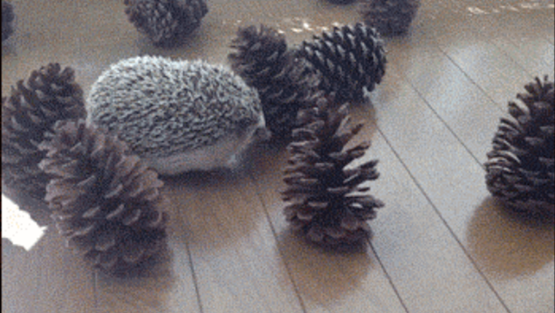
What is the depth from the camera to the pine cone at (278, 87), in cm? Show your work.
Edge pixels: (237, 30), (294, 127)
Actual size across the line of sight ≈ 12.4 cm
Apparent size = √((294 − 237)² + (127 − 30)²) = 113 px
Focal length ≈ 580 px
Depth = focal length × actual size ÷ apparent size = 580 × 12.4 ÷ 113 = 63.6 cm
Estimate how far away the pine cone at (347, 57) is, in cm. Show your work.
Edge pixels: (295, 55), (386, 55)
Actual size across the line of sight ≈ 11.0 cm
Apparent size = 386 − 295 = 91 px
Depth = focal length × actual size ÷ apparent size = 580 × 11.0 ÷ 91 = 70.1 cm
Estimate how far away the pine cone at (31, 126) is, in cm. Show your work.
Edge pixels: (69, 67), (11, 185)
Actual size across the line of sight ≈ 12.1 cm
Apparent size = √((69 − 11)² + (185 − 67)²) = 131 px
Depth = focal length × actual size ÷ apparent size = 580 × 12.1 ÷ 131 = 53.6 cm
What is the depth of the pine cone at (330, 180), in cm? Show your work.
Edge pixels: (323, 96), (345, 246)
Actual size across the line of sight ≈ 13.3 cm
Apparent size = √((345 − 323)² + (246 − 96)²) = 152 px
Depth = focal length × actual size ÷ apparent size = 580 × 13.3 ÷ 152 = 50.8 cm
